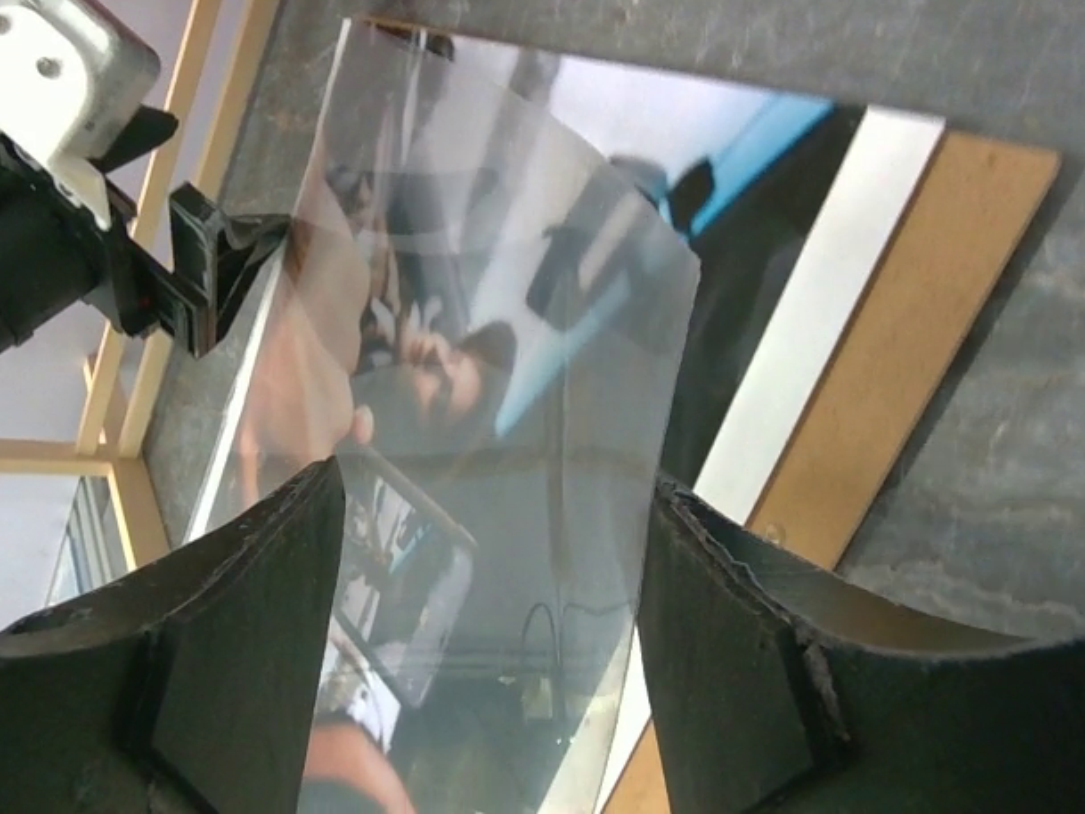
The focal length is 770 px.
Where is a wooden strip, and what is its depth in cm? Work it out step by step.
Pixel: (987, 180)
Endpoints: (855, 315), (947, 365)
Size in the image = sqrt((947 - 855)**2 + (365 - 315)**2) = 105 px
Actual size ~ 2.0 cm
Depth = focal length * actual size / size in the image = 770 * 2.0 / 105 = 14.7 cm
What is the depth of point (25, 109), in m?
0.229
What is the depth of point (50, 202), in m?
0.280
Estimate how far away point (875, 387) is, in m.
0.157
